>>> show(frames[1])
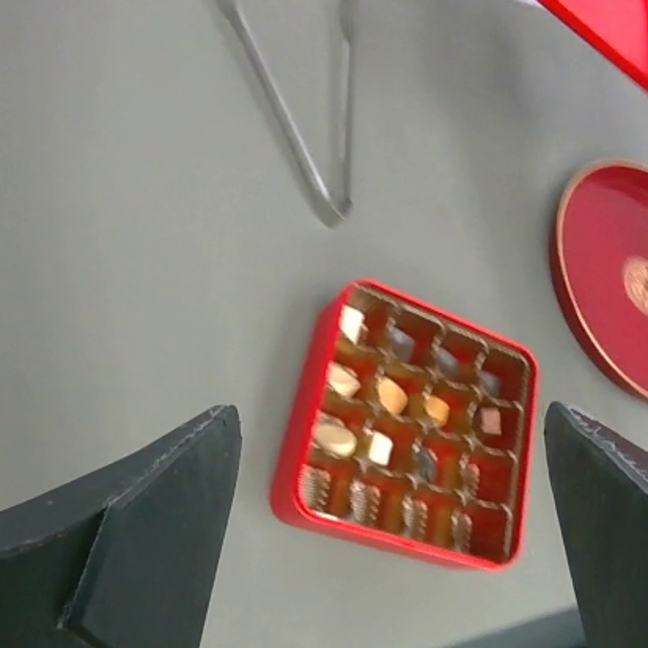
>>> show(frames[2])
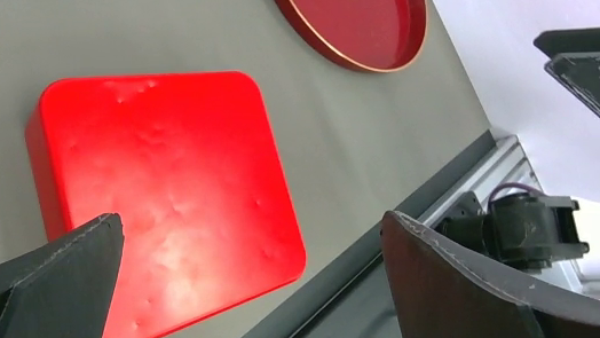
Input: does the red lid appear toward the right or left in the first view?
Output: right
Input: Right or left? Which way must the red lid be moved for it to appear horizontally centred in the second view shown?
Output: right
